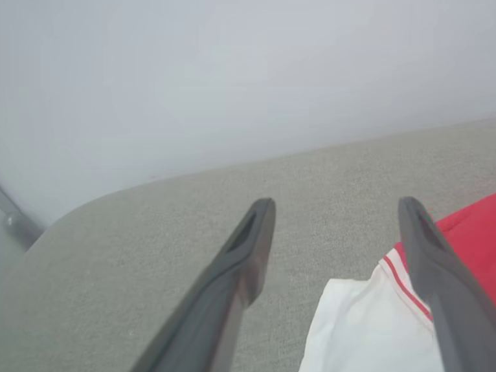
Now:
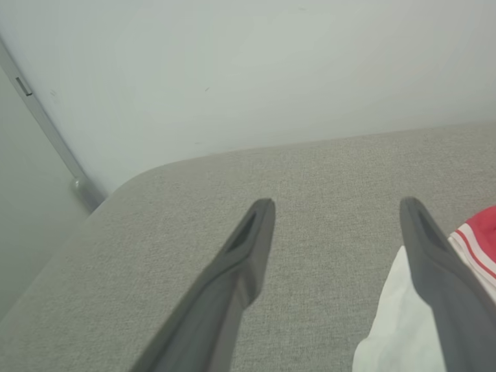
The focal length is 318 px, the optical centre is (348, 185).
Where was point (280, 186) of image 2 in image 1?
[216, 217]
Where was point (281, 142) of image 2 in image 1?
[228, 159]
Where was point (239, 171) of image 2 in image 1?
[175, 202]
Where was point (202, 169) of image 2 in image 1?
[136, 202]
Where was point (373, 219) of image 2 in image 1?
[308, 248]
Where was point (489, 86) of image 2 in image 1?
[430, 90]
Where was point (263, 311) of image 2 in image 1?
hidden
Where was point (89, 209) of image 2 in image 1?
[25, 245]
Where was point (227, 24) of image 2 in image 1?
[156, 43]
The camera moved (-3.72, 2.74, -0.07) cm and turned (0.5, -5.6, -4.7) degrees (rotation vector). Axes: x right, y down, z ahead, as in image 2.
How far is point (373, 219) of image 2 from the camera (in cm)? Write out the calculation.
In image 1: (308, 248)
Lens distortion: small
With the camera's turn undone = (308, 248) rotated by (-0.5, 5.6, 4.7) degrees = (334, 248)
Disparity in x = 334 − 373 = -39 px
Pixels from centre = 334 − 348 = -14 px
Depth = (focal length × move right − pixels from centre × move ahead) / disparity = (318 × (-3.72) − (-14) × (-0.07)) / (-39) = (-1182.96 − 0.98) / (-39) = -1183.94 / (-39) = 30.4 cm
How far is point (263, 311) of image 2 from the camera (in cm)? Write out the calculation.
In image 1: hidden, so can't triangulate
Depth ≈ 23.5 cm
